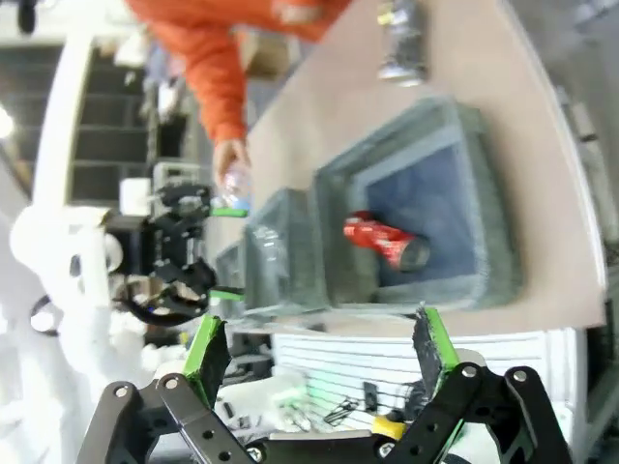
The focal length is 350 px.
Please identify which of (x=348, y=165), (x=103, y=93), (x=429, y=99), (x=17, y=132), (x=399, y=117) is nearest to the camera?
(x=429, y=99)

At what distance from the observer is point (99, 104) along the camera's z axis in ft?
16.287

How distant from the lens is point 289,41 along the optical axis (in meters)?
2.701

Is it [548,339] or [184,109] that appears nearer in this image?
[548,339]

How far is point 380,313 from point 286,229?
0.805 feet

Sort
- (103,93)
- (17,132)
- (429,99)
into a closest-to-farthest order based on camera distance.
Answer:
1. (429,99)
2. (17,132)
3. (103,93)

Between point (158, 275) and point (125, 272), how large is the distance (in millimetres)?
40

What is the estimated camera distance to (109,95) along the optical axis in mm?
5077

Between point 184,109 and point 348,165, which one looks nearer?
point 348,165

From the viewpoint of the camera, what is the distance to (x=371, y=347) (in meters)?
0.776

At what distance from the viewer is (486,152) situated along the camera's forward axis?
0.337m

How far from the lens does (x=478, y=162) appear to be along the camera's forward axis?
1.039 feet

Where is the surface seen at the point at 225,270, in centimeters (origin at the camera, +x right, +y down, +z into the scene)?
(-27.3, 9.9, 111.6)

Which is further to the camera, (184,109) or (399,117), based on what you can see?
(184,109)

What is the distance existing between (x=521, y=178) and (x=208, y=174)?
5014mm

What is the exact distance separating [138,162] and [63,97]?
183.2cm

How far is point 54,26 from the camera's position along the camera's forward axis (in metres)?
3.896

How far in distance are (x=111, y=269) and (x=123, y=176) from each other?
5728 millimetres

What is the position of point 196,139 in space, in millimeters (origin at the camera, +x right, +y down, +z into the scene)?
(-1857, -1641, 5417)

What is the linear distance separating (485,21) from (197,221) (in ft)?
1.392

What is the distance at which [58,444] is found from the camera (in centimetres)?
256.8

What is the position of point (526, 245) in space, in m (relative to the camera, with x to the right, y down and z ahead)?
(0.230, 0.006, 0.325)

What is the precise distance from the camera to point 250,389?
1.037 metres
